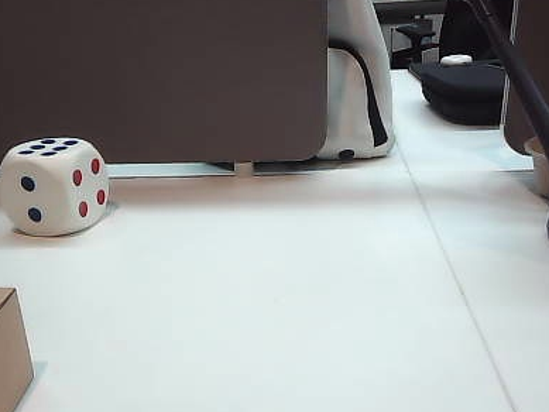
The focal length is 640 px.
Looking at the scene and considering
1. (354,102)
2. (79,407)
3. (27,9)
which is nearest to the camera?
(79,407)

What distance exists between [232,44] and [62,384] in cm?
44.0

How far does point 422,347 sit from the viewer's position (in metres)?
0.43

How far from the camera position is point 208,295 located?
0.51m

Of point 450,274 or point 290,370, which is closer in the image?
point 290,370

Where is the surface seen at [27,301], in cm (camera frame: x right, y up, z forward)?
(-19.9, -7.7, 50.9)

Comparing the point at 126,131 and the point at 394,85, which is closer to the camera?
the point at 126,131

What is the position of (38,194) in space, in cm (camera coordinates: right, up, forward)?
(-22.7, 1.2, 61.3)

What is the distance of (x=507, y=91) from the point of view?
75.4 cm

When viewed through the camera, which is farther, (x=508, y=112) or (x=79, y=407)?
(x=508, y=112)

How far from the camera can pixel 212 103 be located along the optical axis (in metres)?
0.75

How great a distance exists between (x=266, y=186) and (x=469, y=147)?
0.30 meters

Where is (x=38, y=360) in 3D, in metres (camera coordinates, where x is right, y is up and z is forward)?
(-0.161, -0.106, 0.430)

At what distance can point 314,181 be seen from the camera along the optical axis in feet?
2.49

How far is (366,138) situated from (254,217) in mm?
224

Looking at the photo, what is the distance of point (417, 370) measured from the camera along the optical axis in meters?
0.41

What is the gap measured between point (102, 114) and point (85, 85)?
0.04 m

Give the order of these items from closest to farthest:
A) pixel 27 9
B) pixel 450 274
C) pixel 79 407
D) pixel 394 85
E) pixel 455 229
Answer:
1. pixel 79 407
2. pixel 450 274
3. pixel 455 229
4. pixel 27 9
5. pixel 394 85

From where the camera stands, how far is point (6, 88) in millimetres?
750

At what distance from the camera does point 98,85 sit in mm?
744

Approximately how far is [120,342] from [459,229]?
1.115ft

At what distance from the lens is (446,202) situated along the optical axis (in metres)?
0.68

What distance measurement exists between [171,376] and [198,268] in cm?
15.7
